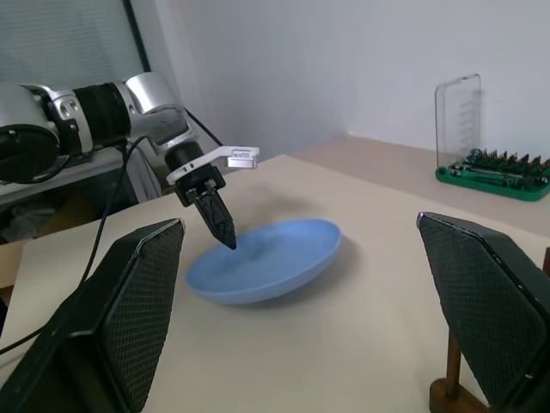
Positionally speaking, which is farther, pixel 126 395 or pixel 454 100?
pixel 454 100

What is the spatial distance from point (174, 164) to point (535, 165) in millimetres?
535

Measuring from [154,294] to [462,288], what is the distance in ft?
0.229

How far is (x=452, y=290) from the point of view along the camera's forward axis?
3.23 inches

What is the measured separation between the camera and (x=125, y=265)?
0.067m

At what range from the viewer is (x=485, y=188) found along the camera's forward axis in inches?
20.20

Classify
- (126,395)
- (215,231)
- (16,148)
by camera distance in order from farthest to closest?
(215,231) → (16,148) → (126,395)

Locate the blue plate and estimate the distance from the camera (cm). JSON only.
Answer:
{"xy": [266, 261], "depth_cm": 42.9}

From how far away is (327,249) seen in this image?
0.401m

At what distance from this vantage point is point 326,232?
425 mm

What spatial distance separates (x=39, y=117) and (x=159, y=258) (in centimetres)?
31.4

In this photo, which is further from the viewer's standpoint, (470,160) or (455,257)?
(470,160)

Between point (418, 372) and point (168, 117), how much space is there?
35.9 cm

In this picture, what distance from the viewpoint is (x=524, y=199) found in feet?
1.551

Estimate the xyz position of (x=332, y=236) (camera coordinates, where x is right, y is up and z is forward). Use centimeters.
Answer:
(7.2, -3.7, 41.2)

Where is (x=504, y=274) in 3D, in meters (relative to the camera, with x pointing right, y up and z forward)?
(0.044, -0.013, 0.065)

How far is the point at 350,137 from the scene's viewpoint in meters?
0.888

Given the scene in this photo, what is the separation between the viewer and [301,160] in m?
0.800
